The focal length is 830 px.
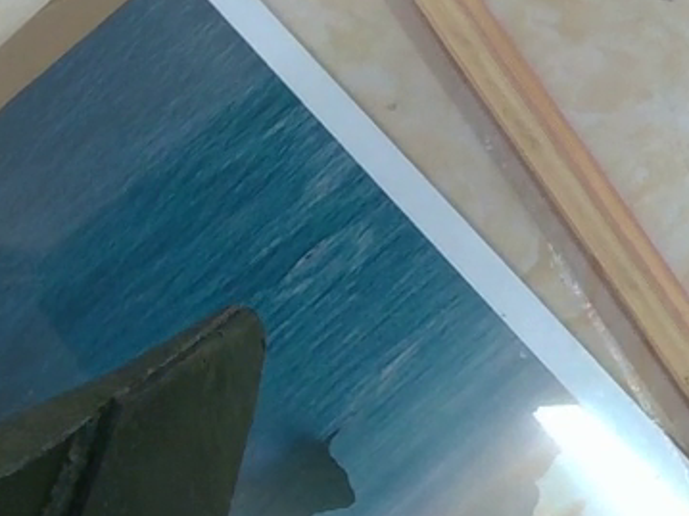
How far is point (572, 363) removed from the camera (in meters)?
0.336

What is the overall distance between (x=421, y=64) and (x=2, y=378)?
21.5 cm

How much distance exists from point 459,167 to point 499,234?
3.3 centimetres

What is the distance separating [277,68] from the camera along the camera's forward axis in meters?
0.360

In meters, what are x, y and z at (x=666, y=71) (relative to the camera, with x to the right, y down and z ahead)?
(0.140, -0.081, 0.339)

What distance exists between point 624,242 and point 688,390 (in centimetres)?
6.7

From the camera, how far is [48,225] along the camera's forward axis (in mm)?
371

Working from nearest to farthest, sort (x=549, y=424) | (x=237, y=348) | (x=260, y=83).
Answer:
(x=237, y=348), (x=549, y=424), (x=260, y=83)

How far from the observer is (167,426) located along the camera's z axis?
0.114 meters

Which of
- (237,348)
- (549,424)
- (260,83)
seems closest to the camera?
(237,348)

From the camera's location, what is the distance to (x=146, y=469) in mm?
108

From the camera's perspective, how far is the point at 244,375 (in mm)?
145

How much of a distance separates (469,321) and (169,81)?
6.39 inches

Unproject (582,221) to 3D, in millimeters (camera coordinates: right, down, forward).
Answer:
(101, -15, 341)

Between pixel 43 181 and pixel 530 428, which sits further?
pixel 43 181

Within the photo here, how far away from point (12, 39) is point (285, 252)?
15.0cm

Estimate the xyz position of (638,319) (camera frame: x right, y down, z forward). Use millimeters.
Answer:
(123, 26, 335)

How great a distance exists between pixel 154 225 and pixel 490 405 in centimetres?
15.8

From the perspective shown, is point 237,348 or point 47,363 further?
point 47,363

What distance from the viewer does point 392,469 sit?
345mm

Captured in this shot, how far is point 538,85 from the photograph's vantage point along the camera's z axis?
347 mm

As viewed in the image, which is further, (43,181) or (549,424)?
(43,181)

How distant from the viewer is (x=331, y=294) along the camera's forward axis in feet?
1.155
